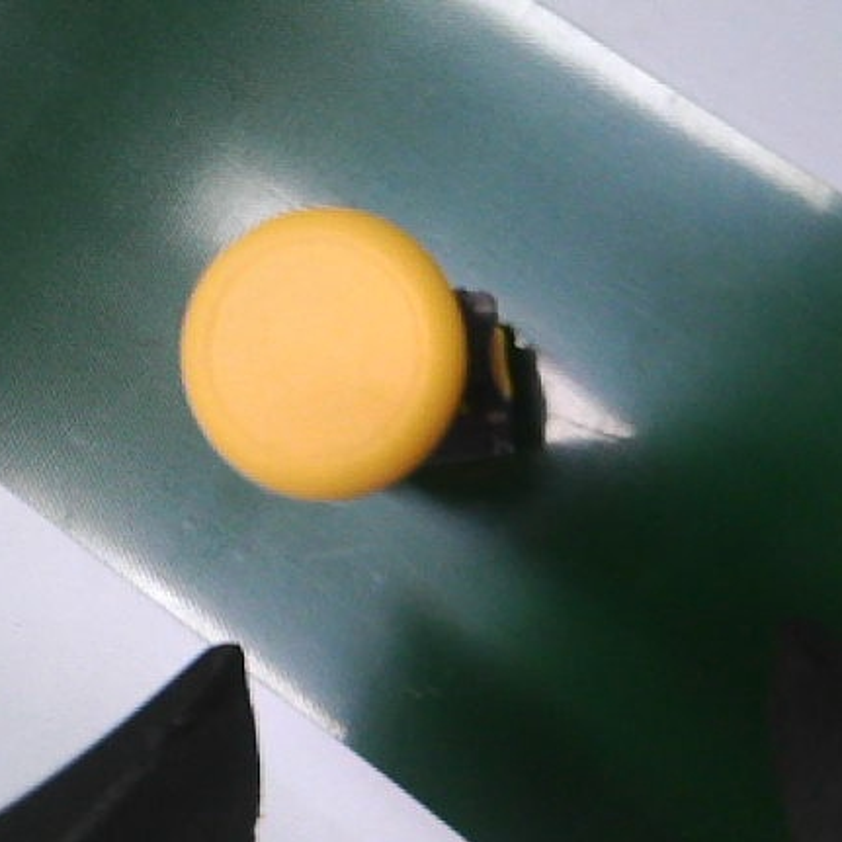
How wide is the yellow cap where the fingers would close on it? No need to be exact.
Around 4 centimetres

